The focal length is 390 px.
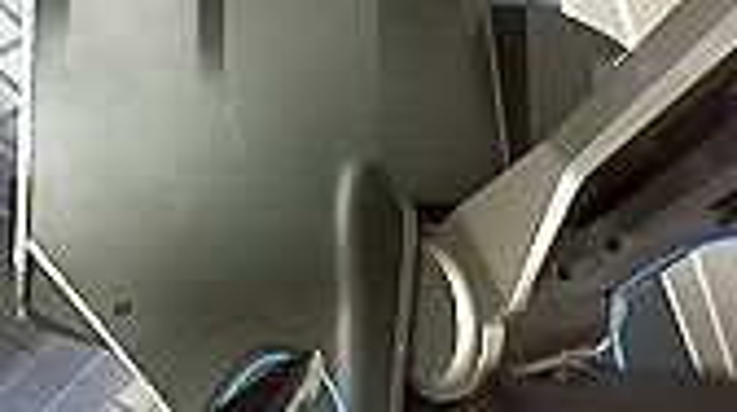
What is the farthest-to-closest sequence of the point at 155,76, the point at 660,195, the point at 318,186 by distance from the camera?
1. the point at 318,186
2. the point at 155,76
3. the point at 660,195

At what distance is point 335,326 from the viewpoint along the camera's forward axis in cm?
29.3

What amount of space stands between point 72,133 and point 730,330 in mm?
1742

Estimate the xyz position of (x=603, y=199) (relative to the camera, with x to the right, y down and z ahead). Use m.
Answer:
(0.140, -0.010, 0.229)

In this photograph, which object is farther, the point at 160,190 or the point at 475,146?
the point at 475,146

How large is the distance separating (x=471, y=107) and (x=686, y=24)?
9.64 inches

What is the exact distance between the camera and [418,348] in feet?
0.94

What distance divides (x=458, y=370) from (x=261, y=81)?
23.5 cm

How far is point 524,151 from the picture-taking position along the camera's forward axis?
1.365ft

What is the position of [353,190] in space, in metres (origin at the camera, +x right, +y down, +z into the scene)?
(-0.007, -0.020, 0.297)

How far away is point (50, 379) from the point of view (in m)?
0.48

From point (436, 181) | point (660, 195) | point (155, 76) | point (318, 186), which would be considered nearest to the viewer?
point (660, 195)

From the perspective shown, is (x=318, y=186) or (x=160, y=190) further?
(x=318, y=186)

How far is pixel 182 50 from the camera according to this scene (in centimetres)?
24.2

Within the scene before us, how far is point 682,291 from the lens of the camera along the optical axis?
1.27 m

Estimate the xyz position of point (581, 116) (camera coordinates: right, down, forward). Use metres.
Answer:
(0.119, -0.055, 0.213)

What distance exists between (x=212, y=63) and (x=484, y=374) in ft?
0.87

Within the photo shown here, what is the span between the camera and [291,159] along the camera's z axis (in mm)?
279

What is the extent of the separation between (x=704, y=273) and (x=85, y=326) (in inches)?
60.06

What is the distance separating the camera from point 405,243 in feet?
0.91

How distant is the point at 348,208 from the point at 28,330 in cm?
44.0

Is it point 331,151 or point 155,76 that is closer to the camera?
point 155,76

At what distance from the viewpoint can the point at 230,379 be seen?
0.833 feet
